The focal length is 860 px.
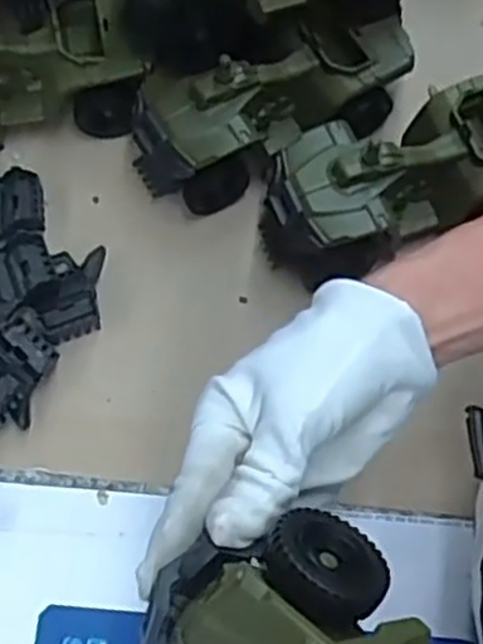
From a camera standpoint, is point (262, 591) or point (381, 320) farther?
point (381, 320)

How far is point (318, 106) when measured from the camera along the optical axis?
0.56 m

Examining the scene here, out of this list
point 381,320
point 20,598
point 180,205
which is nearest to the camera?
point 381,320

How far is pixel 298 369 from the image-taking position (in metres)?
0.33

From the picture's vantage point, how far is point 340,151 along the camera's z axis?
1.720 feet

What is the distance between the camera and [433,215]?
1.830 ft

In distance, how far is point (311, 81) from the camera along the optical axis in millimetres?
559

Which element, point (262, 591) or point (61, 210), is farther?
point (61, 210)

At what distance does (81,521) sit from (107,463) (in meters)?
0.04

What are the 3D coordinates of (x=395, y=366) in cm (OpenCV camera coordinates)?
(6.1, 1.8, 33.8)

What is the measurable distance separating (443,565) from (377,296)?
0.754 feet

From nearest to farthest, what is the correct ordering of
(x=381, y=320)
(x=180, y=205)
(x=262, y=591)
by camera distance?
(x=262, y=591) → (x=381, y=320) → (x=180, y=205)

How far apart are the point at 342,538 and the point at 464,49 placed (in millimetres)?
466

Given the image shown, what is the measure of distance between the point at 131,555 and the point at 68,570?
3.7 centimetres

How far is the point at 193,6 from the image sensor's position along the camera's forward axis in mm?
505

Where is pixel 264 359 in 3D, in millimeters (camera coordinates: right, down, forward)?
(9, 15, 342)

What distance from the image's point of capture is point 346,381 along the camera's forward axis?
0.32m

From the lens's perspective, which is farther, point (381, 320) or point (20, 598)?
point (20, 598)

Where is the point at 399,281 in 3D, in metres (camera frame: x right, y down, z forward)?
(0.064, -0.016, 0.351)

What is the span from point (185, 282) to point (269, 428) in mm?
257

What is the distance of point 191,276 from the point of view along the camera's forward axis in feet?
1.86

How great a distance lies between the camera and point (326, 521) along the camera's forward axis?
31.6cm

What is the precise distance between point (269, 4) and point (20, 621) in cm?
39.6
